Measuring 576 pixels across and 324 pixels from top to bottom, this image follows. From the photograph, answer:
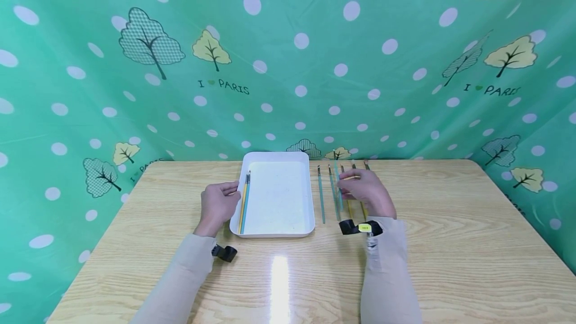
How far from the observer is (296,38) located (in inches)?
14.44

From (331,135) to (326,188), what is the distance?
16.0cm

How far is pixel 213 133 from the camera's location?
55.0cm

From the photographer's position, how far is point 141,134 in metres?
0.573

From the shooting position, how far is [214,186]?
1.477 ft

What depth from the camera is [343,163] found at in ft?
2.091

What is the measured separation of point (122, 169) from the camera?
22.23 inches

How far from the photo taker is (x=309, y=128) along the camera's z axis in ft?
1.744

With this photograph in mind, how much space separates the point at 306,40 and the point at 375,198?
0.334 m

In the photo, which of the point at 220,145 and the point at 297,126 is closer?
the point at 297,126

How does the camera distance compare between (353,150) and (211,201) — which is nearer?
(211,201)

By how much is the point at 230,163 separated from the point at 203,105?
21.3 centimetres

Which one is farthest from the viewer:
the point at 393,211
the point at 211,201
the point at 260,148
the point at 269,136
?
the point at 260,148

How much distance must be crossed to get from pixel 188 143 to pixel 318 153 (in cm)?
37.2

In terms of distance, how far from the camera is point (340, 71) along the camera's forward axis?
0.412m

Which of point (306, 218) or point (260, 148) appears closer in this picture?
point (306, 218)

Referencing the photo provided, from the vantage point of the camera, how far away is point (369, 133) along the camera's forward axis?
54.8 centimetres

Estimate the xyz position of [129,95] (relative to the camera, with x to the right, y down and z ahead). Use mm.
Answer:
(-361, -165, 468)

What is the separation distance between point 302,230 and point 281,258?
0.080m

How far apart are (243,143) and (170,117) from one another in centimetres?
18.9

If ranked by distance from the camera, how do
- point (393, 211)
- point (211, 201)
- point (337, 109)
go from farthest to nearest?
point (337, 109), point (211, 201), point (393, 211)

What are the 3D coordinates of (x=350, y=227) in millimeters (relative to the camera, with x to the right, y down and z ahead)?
(106, 129, 375)

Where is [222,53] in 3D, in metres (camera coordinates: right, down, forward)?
(-0.129, -0.226, 0.394)
